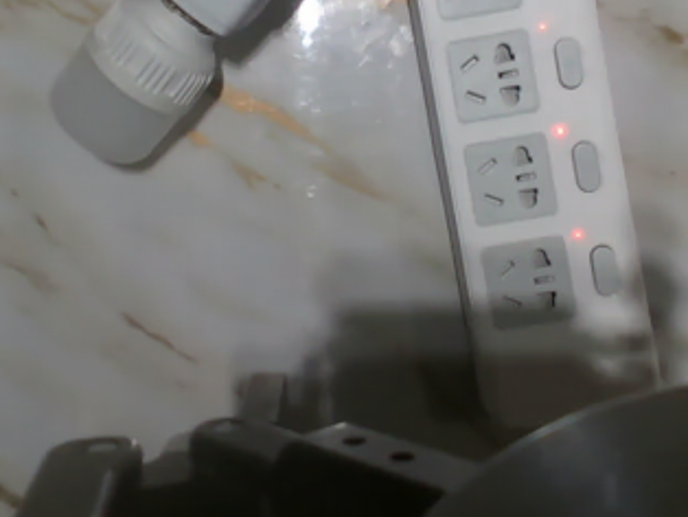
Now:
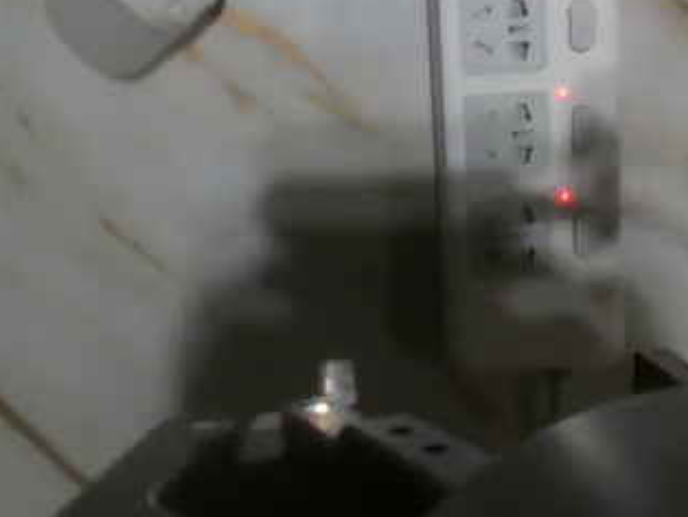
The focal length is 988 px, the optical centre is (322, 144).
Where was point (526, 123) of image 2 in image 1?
[528, 166]
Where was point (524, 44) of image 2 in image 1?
[515, 88]
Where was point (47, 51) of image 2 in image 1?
[56, 150]
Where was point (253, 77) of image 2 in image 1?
[257, 153]
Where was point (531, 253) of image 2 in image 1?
[552, 296]
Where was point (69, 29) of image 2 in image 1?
[72, 123]
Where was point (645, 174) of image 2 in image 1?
[655, 205]
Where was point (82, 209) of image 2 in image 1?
[103, 302]
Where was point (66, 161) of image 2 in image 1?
[84, 255]
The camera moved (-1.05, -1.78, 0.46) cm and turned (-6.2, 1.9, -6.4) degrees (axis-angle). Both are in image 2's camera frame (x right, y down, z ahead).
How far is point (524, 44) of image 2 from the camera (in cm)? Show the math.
Match in image 1: (515, 88)
Lens distortion: small
Without the rotation = (515, 88) rotated by (6.2, -1.9, 6.4) degrees = (494, 1)
Shift in y = 1 − 44 = -43 px
Pixels from centre = 1 − 144 = -143 px
Depth = (focal length × move down − pixels from centre × move ahead) / shift = (988 × (-1.78) − (-143) × 0.46) / (-43) = (-1758.64 − (-65.78)) / (-43) = -1692.86 / (-43) = 39.4 cm
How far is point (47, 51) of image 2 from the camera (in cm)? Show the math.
Match in image 1: (56, 150)
Lens distortion: small
Without the rotation = (56, 150) rotated by (6.2, -1.9, 6.4) degrees = (26, 10)
Shift in y = 10 − 51 = -41 px
Pixels from centre = 10 − 144 = -134 px
Depth = (focal length × move down − pixels from centre × move ahead) / shift = (988 × (-1.78) − (-134) × 0.46) / (-41) = (-1758.64 − (-61.64)) / (-41) = -1697 / (-41) = 41.4 cm
